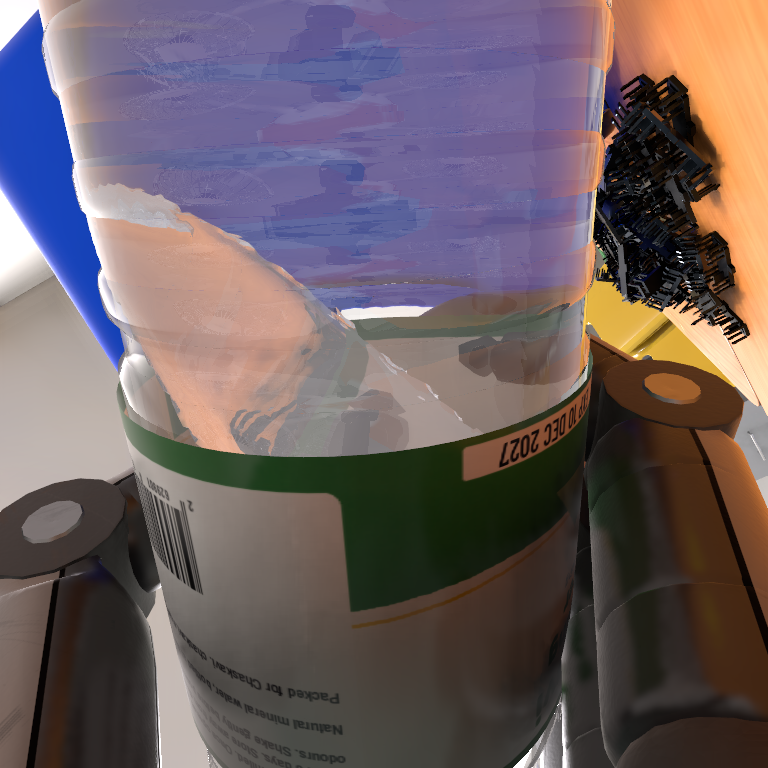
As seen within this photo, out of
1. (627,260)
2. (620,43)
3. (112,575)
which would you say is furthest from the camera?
(627,260)

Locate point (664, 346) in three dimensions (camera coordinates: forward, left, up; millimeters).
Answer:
(1848, -922, 123)

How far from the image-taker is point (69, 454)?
83.10 inches

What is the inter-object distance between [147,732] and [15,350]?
2509mm

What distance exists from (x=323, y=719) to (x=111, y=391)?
266.2cm

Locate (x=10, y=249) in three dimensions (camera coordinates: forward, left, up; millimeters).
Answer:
(1535, 1020, 367)

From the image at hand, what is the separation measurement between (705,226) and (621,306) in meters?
1.299

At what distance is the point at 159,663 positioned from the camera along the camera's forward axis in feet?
6.465

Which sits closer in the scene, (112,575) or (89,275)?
(112,575)

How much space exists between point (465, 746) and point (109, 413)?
2.589 m

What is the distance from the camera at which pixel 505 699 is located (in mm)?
67

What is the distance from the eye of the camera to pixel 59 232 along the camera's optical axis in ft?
1.202

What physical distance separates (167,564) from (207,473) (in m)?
0.019

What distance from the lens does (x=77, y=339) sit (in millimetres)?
2443

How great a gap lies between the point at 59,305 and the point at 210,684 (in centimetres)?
279.7

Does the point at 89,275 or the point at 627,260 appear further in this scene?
the point at 89,275

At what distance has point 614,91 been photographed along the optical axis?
0.280m

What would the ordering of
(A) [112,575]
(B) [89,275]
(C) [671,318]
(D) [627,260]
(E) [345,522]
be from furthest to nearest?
(C) [671,318] → (B) [89,275] → (D) [627,260] → (A) [112,575] → (E) [345,522]

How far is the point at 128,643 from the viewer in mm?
74

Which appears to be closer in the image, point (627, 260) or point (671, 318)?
point (627, 260)

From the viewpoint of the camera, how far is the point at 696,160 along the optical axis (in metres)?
0.210

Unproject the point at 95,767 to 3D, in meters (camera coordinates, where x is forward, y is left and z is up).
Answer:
(0.059, 0.030, -0.040)

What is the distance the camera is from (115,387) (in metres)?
2.479
